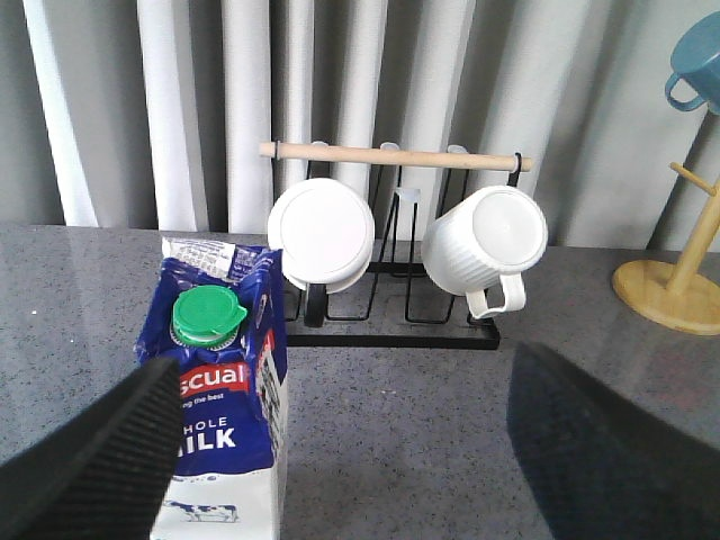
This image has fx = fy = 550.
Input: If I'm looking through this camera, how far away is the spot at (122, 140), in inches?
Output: 24.8 in
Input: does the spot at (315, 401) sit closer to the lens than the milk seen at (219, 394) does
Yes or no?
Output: No
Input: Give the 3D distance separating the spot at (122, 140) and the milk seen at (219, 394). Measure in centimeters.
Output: 45.7 cm
